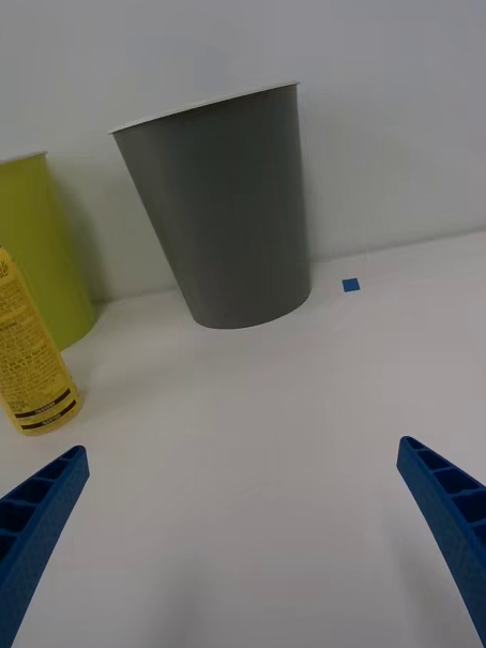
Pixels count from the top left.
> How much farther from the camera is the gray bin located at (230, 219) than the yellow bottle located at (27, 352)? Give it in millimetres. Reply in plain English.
75 mm behind.
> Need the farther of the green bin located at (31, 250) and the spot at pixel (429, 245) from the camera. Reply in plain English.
The more distant is the spot at pixel (429, 245).
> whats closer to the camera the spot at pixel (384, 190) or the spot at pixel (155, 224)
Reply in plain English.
It looks like the spot at pixel (155, 224) is nearer.
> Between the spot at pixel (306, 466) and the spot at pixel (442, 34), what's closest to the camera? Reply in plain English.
The spot at pixel (306, 466) is nearer.
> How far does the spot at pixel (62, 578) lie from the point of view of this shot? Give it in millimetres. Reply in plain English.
Looks like 242 mm.
